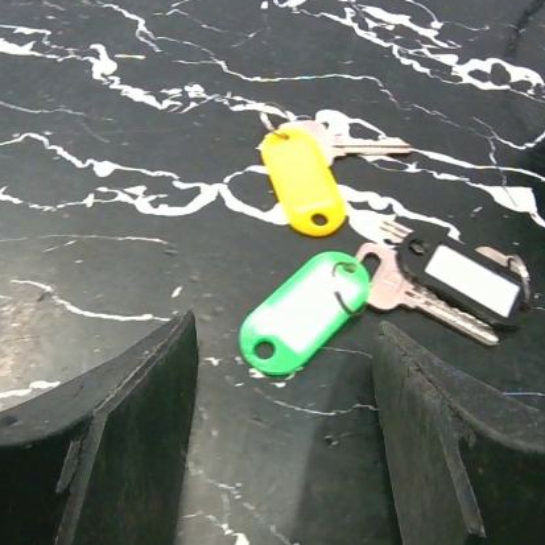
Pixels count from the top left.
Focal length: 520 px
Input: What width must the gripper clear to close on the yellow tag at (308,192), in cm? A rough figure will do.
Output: Approximately 2 cm.
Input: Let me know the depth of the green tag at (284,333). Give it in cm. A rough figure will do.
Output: Somewhere near 16 cm.
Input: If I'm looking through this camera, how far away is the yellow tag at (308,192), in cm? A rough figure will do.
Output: Close to 19 cm.
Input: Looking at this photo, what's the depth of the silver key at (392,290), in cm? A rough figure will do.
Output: It's roughly 17 cm from the lens.
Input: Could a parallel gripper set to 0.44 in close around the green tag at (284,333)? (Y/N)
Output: N
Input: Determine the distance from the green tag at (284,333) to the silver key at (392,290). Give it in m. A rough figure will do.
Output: I get 0.04 m.
